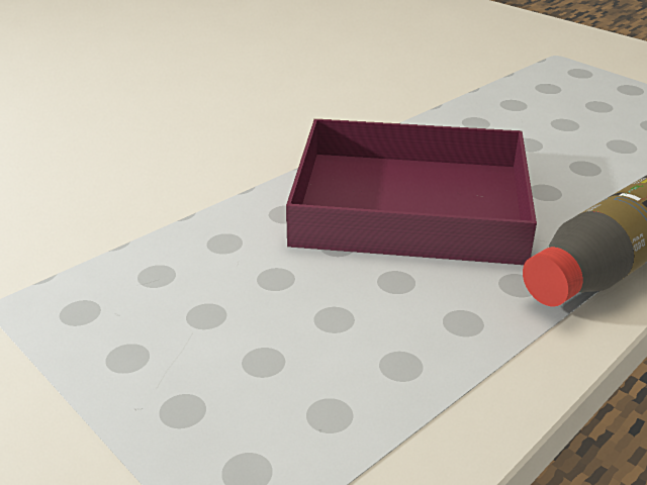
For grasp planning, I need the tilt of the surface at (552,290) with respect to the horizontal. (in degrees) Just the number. 90
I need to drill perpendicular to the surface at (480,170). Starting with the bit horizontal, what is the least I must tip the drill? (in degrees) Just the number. 89
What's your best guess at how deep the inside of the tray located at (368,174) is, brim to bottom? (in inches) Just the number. 1.1
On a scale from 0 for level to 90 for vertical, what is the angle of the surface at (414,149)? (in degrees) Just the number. 90
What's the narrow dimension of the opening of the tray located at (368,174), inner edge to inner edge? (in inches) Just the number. 4.6
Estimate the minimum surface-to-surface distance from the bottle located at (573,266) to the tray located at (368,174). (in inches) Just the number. 0.4
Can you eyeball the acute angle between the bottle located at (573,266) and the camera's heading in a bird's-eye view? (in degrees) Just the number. 50
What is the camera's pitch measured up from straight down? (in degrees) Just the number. 55
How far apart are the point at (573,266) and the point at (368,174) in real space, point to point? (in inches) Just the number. 7.4
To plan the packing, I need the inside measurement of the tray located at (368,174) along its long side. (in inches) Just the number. 5.7
